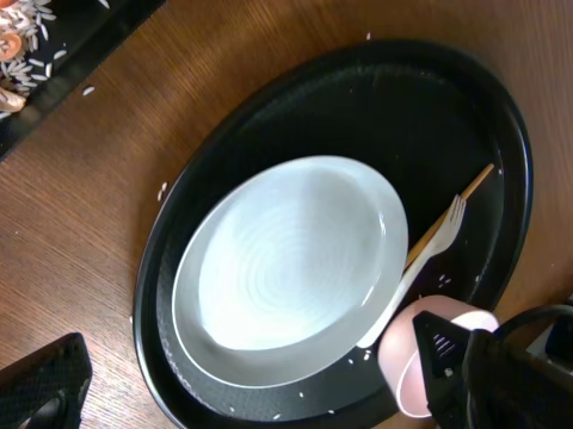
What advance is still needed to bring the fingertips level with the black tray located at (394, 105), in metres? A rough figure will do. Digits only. 0.21
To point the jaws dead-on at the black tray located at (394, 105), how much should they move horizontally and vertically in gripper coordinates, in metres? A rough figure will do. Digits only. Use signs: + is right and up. [0.08, 0.02]
